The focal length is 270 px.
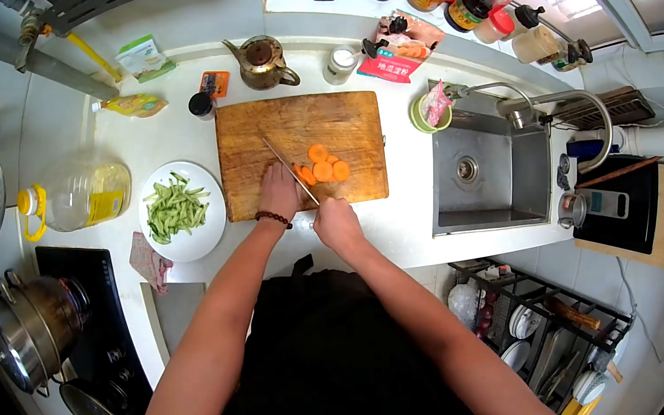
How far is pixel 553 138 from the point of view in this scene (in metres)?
0.783

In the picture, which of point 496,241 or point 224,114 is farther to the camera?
point 496,241

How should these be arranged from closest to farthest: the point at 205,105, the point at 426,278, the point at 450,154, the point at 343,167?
the point at 205,105
the point at 343,167
the point at 450,154
the point at 426,278

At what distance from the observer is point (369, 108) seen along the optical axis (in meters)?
0.626

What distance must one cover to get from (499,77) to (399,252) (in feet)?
2.136

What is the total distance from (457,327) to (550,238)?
33.69 inches

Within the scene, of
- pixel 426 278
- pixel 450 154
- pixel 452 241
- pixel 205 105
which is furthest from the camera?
pixel 426 278

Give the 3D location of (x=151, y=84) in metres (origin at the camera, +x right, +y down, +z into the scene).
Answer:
(-0.474, -0.325, 0.537)

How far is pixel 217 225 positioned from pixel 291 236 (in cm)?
19.0

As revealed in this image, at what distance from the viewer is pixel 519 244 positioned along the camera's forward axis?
0.788 meters

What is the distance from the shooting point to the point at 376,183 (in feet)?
2.139

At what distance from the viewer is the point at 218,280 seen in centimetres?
36.1

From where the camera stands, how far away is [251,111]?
22.91 inches

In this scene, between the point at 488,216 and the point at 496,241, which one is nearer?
the point at 496,241

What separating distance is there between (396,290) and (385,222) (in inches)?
12.84

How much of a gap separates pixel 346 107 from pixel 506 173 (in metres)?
0.815

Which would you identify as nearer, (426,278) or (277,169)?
(277,169)

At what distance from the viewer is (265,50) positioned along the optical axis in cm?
46.2

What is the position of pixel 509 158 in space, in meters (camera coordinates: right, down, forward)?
(0.778, -0.224, 0.993)

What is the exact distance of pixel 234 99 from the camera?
0.592m

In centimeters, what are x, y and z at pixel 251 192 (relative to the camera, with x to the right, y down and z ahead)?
(-18.7, -3.5, 60.5)

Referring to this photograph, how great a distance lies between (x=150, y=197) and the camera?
0.562 m

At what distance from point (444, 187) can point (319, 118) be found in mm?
572
